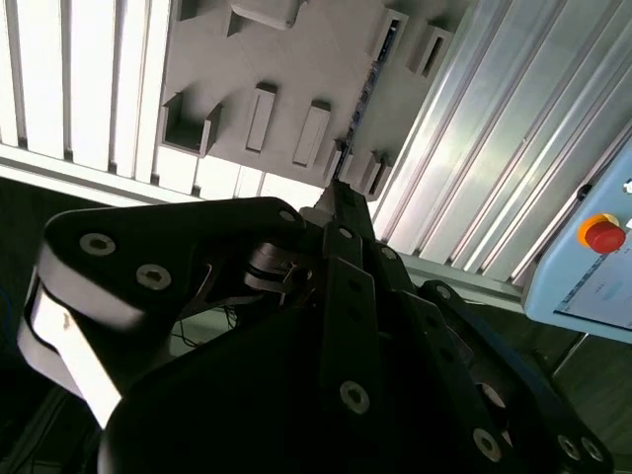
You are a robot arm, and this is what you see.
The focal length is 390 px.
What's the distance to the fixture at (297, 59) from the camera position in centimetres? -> 31.0cm
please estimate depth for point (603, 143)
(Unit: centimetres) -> 35.4cm
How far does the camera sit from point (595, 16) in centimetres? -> 29.9cm
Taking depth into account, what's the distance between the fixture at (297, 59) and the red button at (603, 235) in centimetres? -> 31.0cm
